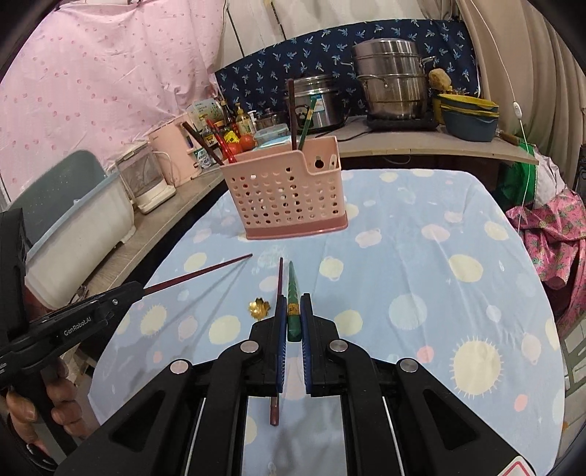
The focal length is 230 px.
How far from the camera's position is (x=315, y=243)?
363mm

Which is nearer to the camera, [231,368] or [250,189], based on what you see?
[231,368]

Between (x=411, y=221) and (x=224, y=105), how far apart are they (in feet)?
3.786

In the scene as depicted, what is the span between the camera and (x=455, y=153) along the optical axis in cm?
50.2

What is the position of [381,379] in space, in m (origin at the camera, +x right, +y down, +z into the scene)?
(0.030, 0.045, 0.064)

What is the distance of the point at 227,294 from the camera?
324mm

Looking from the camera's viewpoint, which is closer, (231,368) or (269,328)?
(231,368)

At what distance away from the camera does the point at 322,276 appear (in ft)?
1.001

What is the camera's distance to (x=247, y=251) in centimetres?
39.2

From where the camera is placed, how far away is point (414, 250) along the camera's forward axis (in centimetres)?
29.5

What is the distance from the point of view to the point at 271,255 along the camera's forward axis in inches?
14.47

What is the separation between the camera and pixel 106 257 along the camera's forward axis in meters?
0.464

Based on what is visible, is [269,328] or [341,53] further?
[341,53]

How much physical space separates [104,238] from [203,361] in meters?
0.435

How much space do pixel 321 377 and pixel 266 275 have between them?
275 mm

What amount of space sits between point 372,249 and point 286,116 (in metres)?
1.038

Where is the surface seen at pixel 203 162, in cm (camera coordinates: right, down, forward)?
(-39.2, -35.8, 87.0)

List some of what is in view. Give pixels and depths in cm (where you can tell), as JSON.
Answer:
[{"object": "green chopstick", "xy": [293, 293]}, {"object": "gold spoon", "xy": [259, 308], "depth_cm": 28.1}, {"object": "dark red chopstick", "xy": [280, 282], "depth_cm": 31.7}]
